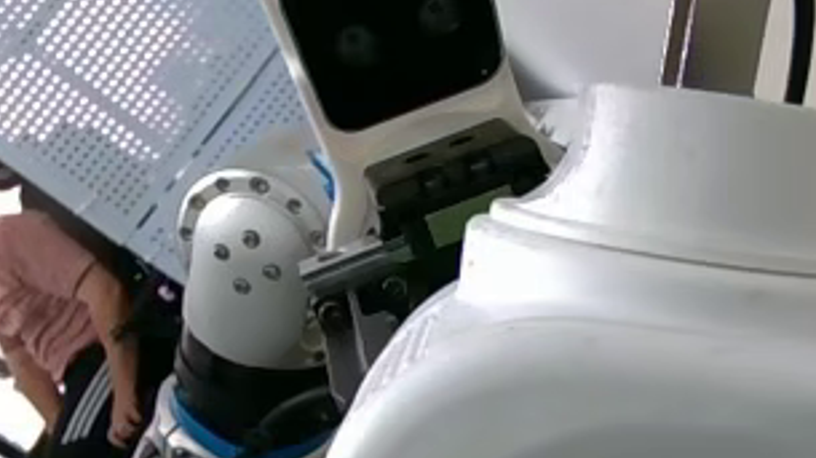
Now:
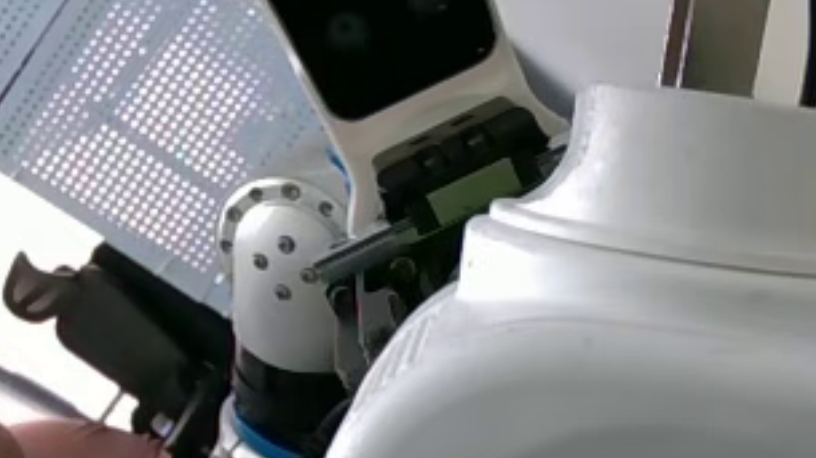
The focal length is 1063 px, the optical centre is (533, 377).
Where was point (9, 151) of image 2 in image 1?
out of view
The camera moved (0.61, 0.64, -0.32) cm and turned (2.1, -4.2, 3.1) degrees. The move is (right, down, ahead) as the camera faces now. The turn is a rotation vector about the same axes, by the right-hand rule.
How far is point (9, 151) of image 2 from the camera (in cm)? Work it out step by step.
In image 1: out of view, so can't triangulate
Depth by eye: about 127.7 cm
